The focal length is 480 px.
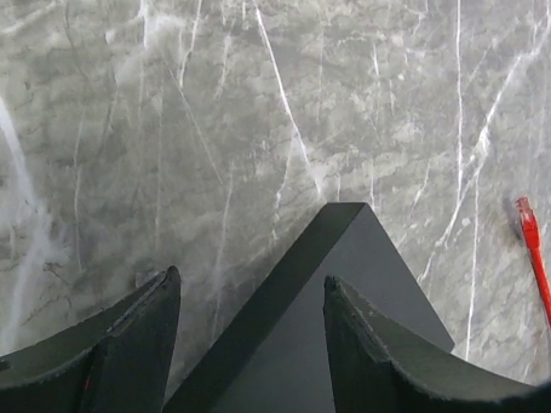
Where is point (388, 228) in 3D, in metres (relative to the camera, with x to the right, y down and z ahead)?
(0.059, 0.012, 0.248)

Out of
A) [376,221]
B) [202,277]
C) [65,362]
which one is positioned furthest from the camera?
[376,221]

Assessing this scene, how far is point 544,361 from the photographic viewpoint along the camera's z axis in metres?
0.355

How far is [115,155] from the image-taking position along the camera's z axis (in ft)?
0.534

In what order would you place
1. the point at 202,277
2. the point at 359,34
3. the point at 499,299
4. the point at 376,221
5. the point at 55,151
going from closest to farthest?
the point at 55,151 → the point at 202,277 → the point at 376,221 → the point at 359,34 → the point at 499,299

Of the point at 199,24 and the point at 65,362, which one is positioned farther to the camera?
the point at 199,24

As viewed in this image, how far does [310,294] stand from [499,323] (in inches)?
7.71

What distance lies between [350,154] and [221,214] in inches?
3.07

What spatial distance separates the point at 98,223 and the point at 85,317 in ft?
0.104

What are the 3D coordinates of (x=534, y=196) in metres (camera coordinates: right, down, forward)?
(0.189, -0.007, 0.346)

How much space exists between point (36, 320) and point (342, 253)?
4.47 inches

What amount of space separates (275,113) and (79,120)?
82 millimetres

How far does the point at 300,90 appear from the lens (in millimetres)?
213

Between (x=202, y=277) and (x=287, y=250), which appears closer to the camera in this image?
(x=202, y=277)

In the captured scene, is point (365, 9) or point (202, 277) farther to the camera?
point (365, 9)

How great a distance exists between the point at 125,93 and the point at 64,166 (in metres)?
0.033

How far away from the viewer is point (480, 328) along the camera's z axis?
0.301m

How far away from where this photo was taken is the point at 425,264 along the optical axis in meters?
0.267

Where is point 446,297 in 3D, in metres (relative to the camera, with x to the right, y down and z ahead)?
(0.101, 0.054, 0.279)

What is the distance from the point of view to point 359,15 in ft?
0.775

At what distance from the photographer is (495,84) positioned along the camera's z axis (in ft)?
1.029

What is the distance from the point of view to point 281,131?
0.676 ft

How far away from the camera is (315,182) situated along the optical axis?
0.713 ft
